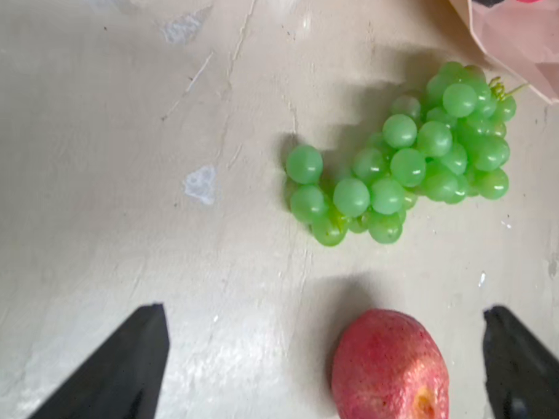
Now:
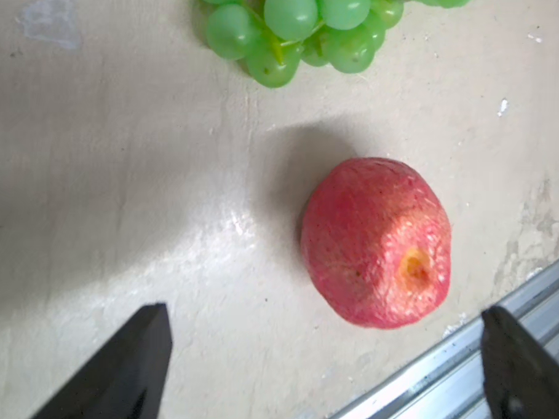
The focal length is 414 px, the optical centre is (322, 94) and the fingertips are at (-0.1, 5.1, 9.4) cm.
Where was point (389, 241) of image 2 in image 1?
[409, 378]
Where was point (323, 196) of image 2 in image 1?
[354, 338]
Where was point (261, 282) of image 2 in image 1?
[295, 408]
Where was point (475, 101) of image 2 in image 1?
[461, 271]
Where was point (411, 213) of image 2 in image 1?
[424, 358]
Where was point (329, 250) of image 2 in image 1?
[361, 381]
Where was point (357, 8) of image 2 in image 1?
[395, 202]
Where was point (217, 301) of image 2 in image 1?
out of view
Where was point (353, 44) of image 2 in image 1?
[388, 223]
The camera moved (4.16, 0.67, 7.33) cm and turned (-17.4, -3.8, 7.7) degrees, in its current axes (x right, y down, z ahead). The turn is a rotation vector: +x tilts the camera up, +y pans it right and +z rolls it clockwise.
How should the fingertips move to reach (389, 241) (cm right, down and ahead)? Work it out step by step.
In image 1: (409, 378)
Lens distortion: small
With the camera's turn undone = (409, 378) rotated by (17.4, 3.8, -7.7) degrees = (450, 211)
Disparity in x = 450 - 389 = 61 px
Pixels from centre = 450 - 322 = 128 px
Depth = (focal length * move right - pixels from centre * move ahead) / disparity = (414 * 4.16 - 128 * 7.33) / 61 = (1722.24 - 938.24) / 61 = 784 / 61 = 12.9 cm
Right of the camera ≈ 2.1 cm
Down from the camera ≈ 4.3 cm
Offset = (right, down, depth) - fingertips = (2.1, 4.3, 12.9) - (-0.1, 5.1, 9.4) = (2.2, -0.8, 3.5) cm
Between the fingers? no
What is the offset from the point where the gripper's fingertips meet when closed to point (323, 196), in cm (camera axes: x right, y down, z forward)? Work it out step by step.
In image 1: (354, 338)
Lens distortion: small
With the camera's turn undone = (354, 338) rotated by (17.4, 3.8, -7.7) degrees = (398, 185)
Disparity in x = 398 - 323 = 75 px
Pixels from centre = 398 - 322 = 76 px
Depth = (focal length * move right - pixels from centre * move ahead) / disparity = (414 * 4.16 - 76 * 7.33) / 75 = (1722.24 - 557.08) / 75 = 1165.16 / 75 = 15.5 cm
Right of the camera ≈ 0.0 cm
Down from the camera ≈ 3.6 cm
Offset = (right, down, depth) - fingertips = (0.0, 3.6, 15.5) - (-0.1, 5.1, 9.4) = (0.1, -1.5, 6.1) cm
Between the fingers? no
